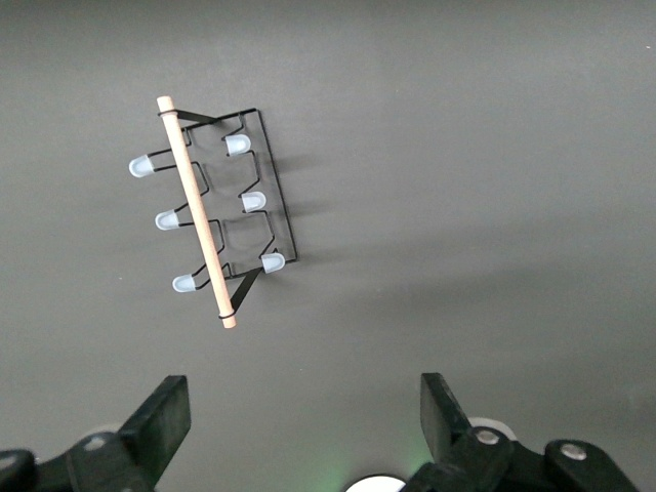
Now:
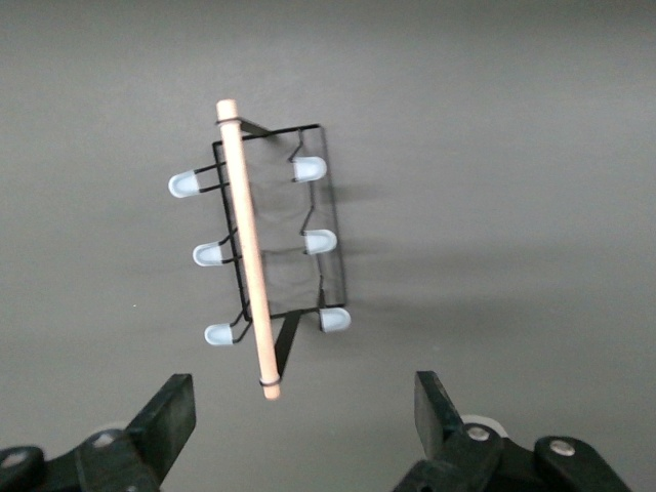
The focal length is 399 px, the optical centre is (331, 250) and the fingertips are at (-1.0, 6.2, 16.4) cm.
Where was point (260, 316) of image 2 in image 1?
[212, 263]
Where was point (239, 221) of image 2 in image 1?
[186, 192]
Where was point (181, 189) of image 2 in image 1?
[140, 170]
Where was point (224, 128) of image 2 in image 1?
[165, 119]
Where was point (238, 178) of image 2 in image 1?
[180, 158]
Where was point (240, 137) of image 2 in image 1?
[180, 125]
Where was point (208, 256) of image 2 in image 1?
[168, 222]
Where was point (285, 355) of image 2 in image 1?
[241, 297]
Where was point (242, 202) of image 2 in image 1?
[184, 175]
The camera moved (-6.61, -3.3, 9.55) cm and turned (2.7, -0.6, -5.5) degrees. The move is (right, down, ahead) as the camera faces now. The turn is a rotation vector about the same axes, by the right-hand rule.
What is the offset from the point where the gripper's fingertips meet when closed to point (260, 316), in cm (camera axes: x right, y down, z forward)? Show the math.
Match in image 1: (212, 263)
Lens distortion: small
With the camera's turn undone = (212, 263) rotated by (-2.7, 0.6, 5.5) degrees = (215, 270)
Shift in y = 270 - 316 = -46 px
Pixels from centre = 270 - 250 = 20 px
Depth = (focal length * move down - pixels from centre * move ahead) / shift = (399 * (-3.3) - 20 * 9.55) / (-46) = (-1316.7 - 191) / (-46) = -1507.7 / (-46) = 32.8 cm
Right of the camera = (x - centre x) * depth / focal length = (260 - 331) * 32.8 / 399 = -5.8 cm
Down from the camera = (y - centre y) * depth / focal length = (316 - 250) * 32.8 / 399 = 5.4 cm
Offset = (right, down, depth) - fingertips = (-5.8, 5.4, 32.8) - (-1.0, 6.2, 16.4) = (-4.8, -0.8, 16.4) cm
Is that point where the fingertips would close? no
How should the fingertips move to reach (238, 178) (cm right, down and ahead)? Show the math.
Match in image 1: (180, 158)
Lens distortion: small
With the camera's turn undone = (180, 158) rotated by (-2.7, 0.6, 5.5) degrees = (195, 164)
Shift in x = 195 - 238 = -43 px
Pixels from centre = 195 - 331 = -136 px
Depth = (focal length * move right - pixels from centre * move ahead) / shift = (399 * (-6.61) - (-136) * 9.55) / (-43) = (-2637.39 - (-1298.8)) / (-43) = -1338.59 / (-43) = 31.1 cm
Right of the camera = (x - centre x) * depth / focal length = (238 - 331) * 31.1 / 399 = -7.2 cm
Down from the camera = (y - centre y) * depth / focal length = (178 - 250) * 31.1 / 399 = -5.6 cm
Offset = (right, down, depth) - fingertips = (-7.2, -5.6, 31.1) - (-1.0, 6.2, 16.4) = (-6.2, -11.8, 14.7) cm
Is that point where the fingertips would close? no
